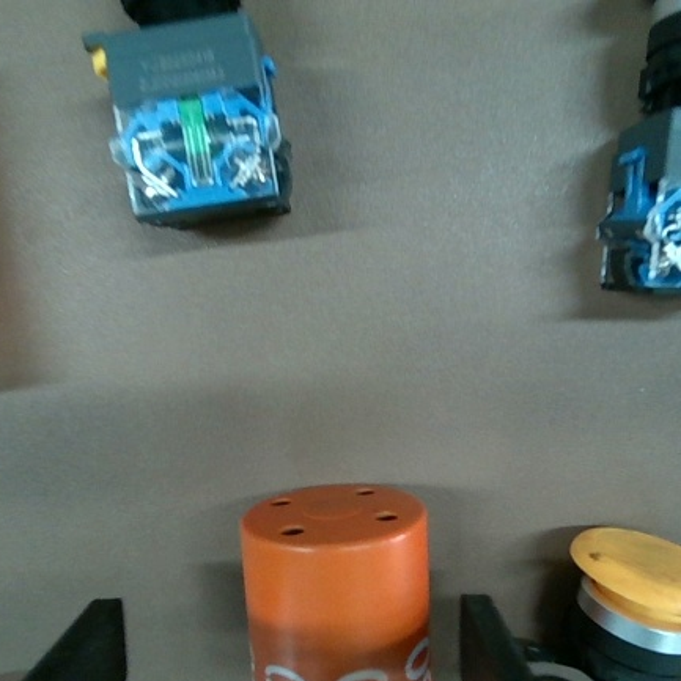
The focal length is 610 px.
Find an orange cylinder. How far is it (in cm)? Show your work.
Location: (337, 620)
Edge pixels: (249, 623), (430, 618)
Span in pixels = √((430 − 249)² + (623 − 618)²) = 181 px
Physical span ≈ 4.1 cm
Distance = focal length × physical span ÷ span in pixels = 610 × 4.1 ÷ 181 = 13.8 cm
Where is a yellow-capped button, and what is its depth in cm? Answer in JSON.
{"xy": [651, 607], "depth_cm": 14.0}
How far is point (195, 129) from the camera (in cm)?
13.1
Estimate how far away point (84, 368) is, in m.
0.165
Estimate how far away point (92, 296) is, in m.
0.162
